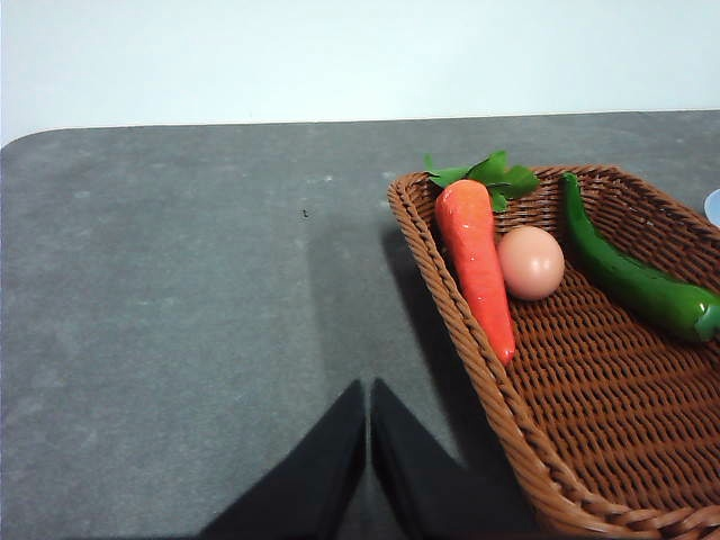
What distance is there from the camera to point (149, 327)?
337mm

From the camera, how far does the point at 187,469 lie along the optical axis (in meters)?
0.25

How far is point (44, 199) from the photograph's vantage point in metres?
0.50

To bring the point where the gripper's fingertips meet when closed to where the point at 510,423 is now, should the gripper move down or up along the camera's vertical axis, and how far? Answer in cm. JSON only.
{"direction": "down", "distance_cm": 2.7}

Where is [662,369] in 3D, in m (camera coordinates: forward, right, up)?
(0.290, 0.165, -0.056)

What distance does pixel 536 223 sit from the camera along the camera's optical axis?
0.41 metres

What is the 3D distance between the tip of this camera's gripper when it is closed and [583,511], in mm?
89

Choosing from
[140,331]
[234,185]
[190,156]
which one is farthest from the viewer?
[190,156]

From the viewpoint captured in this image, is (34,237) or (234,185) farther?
(234,185)

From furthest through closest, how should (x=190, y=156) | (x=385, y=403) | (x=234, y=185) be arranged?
(x=190, y=156) → (x=234, y=185) → (x=385, y=403)

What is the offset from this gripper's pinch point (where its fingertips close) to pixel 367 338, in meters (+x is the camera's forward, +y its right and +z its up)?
(0.208, -0.002, -0.014)

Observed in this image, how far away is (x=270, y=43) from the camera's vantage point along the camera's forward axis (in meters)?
0.67

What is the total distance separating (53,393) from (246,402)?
0.358 feet

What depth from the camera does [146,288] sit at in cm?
37.5

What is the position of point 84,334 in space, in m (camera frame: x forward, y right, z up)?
(0.331, -0.182, -0.041)

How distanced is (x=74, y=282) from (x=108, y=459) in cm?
17.7

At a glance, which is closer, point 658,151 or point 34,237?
point 34,237

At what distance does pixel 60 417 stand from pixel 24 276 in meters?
0.17

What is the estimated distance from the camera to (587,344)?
0.31 metres

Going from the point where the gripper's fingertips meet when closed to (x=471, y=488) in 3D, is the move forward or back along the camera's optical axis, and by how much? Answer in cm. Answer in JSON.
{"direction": "back", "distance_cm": 4.8}

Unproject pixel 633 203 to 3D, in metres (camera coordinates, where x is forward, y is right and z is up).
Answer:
(0.385, 0.199, 0.051)

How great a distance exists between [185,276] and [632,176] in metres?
0.35

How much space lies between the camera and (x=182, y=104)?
692 mm

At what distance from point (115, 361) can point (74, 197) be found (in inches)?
10.60

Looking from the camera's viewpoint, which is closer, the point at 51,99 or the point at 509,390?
the point at 509,390

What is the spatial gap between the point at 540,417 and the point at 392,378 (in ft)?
0.28

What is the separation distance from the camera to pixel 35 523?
222 millimetres
